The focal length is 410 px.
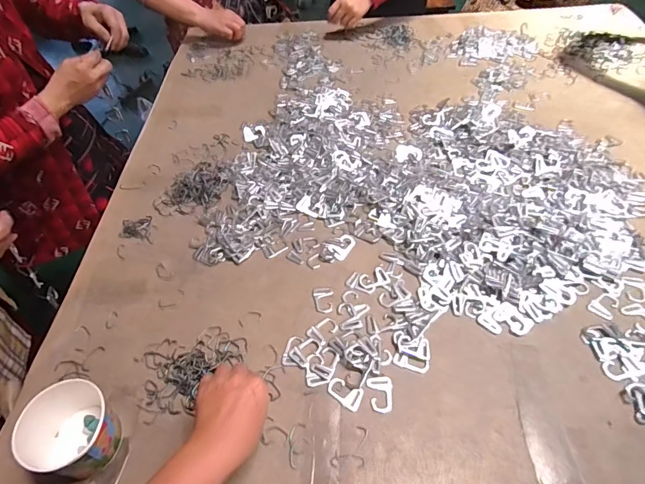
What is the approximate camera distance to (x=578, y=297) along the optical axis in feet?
1.959

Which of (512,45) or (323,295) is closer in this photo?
(323,295)

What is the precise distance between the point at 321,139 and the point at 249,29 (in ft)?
2.082

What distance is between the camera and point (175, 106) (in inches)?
37.08

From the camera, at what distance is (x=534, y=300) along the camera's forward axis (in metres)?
0.590

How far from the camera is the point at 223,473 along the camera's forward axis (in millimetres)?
380

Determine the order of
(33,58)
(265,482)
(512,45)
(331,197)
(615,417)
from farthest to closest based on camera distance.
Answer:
(512,45), (33,58), (331,197), (615,417), (265,482)

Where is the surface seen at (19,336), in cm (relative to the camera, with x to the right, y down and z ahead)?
(-47.5, 14.8, 60.5)

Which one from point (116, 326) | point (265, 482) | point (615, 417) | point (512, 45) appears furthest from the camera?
point (512, 45)

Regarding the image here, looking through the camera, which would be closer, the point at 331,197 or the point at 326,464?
the point at 326,464

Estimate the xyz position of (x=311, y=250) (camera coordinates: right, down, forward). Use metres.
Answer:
(-0.019, 0.014, 0.657)

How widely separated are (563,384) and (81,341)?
0.628 meters

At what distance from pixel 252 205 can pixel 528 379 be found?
0.478m

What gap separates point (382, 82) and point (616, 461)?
0.819 metres

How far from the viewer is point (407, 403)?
506mm

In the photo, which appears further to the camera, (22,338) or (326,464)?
(22,338)

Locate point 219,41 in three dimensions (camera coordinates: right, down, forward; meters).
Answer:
(-0.301, -0.578, 1.167)

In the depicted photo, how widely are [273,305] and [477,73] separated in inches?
30.26

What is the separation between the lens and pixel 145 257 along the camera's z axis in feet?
2.149

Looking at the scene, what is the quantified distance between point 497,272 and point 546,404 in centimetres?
17.6

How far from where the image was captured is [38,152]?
818mm

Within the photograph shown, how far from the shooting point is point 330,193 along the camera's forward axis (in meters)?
0.726

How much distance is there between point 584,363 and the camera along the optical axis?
0.539 meters
